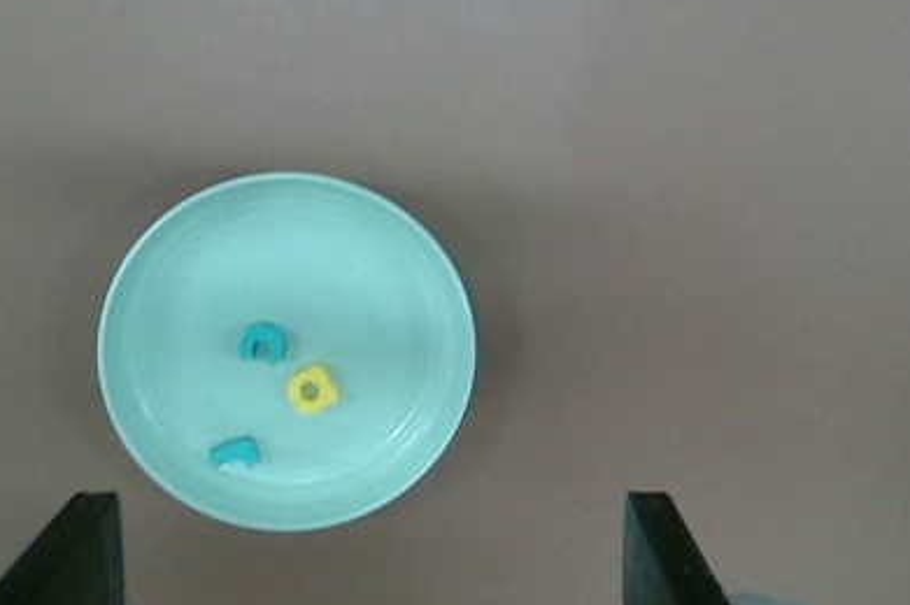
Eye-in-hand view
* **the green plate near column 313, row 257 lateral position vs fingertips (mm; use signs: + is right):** -54
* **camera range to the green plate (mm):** 491
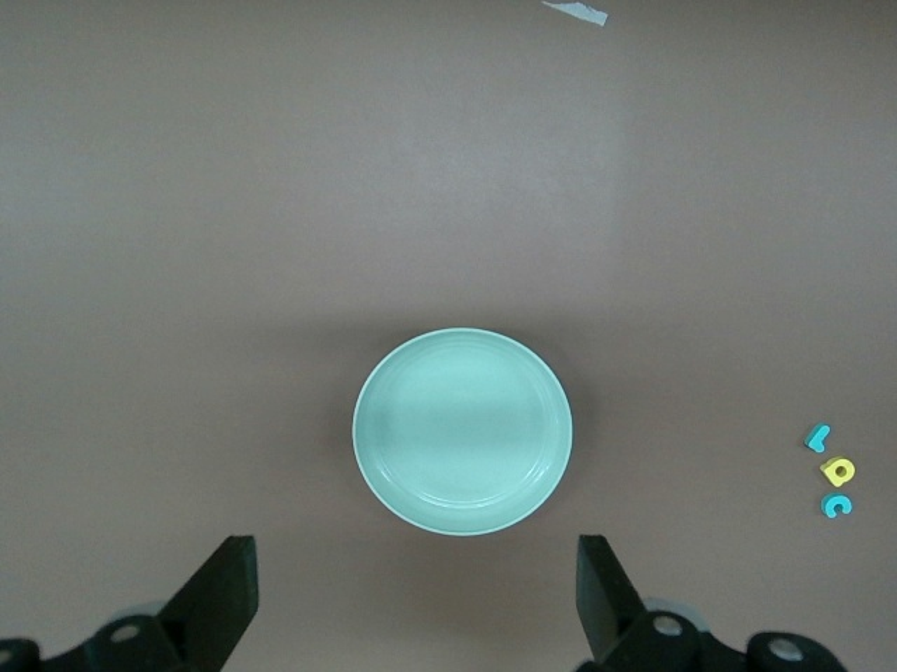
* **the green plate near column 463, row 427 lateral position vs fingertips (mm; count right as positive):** 19
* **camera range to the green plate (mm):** 509
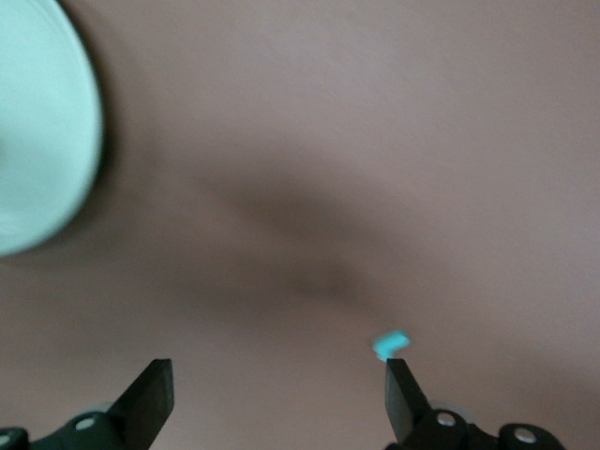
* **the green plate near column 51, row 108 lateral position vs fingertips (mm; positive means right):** -152
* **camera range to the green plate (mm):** 231
